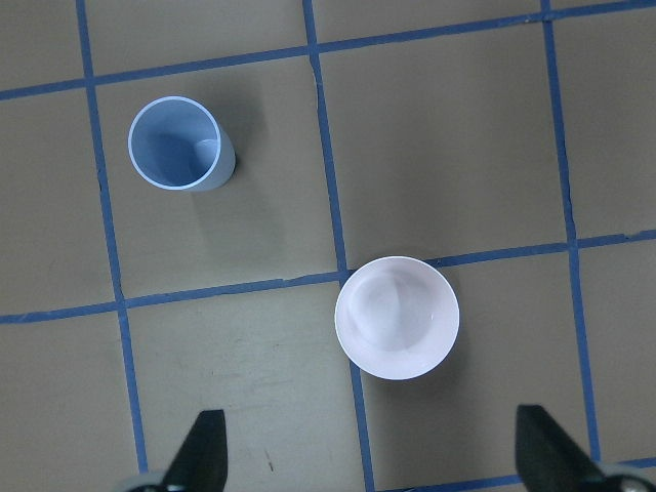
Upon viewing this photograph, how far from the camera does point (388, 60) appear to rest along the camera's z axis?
0.501 meters

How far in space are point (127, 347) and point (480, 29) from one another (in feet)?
1.663

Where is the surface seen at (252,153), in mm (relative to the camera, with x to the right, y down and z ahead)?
(-84, -101, 509)

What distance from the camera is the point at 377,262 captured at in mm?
476

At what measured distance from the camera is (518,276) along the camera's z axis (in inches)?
19.77

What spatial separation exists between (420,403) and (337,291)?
0.488 feet

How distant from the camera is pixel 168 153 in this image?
0.472m

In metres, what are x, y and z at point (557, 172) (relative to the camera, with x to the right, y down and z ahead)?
(0.238, -0.079, 0.499)

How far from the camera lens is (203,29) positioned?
19.94 inches

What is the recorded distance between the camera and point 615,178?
497 mm

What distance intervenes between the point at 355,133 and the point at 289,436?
0.332 metres

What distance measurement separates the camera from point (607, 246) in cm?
49.9

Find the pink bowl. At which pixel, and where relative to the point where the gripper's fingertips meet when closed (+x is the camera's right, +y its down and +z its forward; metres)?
[397,319], offset (0.058, 0.018, 0.344)

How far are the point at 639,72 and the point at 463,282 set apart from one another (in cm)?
28.5

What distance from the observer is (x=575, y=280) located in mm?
501
